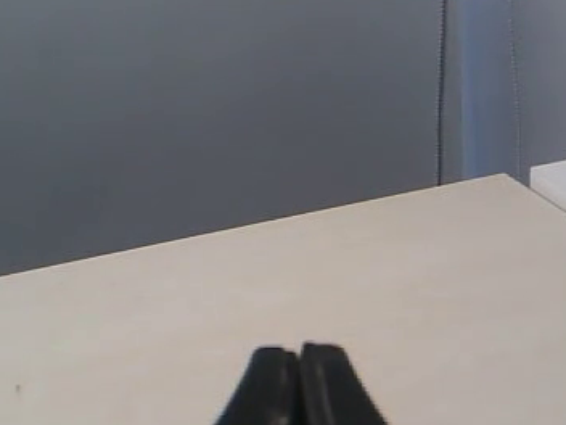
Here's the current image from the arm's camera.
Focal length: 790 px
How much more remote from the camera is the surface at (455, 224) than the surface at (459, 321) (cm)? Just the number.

13.1

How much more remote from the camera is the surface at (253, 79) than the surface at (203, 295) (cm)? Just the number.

28.2

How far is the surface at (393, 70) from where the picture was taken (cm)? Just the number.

90.3

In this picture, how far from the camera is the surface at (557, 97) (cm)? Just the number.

90.0

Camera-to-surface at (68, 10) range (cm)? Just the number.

83.6

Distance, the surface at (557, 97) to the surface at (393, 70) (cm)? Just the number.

19.0

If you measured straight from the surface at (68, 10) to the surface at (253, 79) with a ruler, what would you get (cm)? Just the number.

20.8

